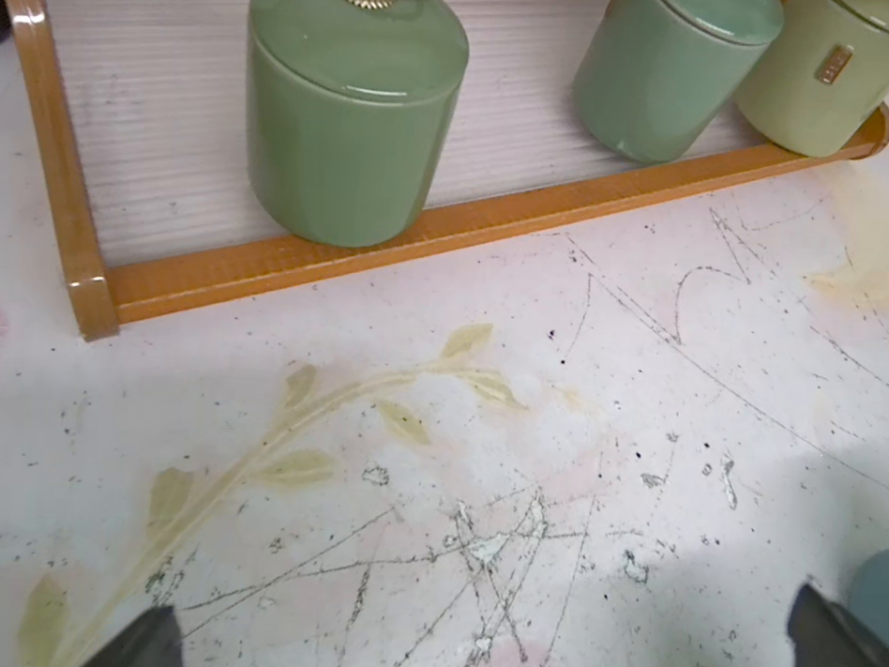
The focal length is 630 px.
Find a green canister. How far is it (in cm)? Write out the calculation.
Location: (357, 40)
Endpoints: (247, 100), (455, 100)
Apparent size = 455 - 247 = 208 px
Real size ≈ 7.0 cm
Depth = focal length * real size / apparent size = 630 * 7.0 / 208 = 21.2 cm
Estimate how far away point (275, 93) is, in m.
0.204
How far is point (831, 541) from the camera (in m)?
0.297
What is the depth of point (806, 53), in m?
0.363
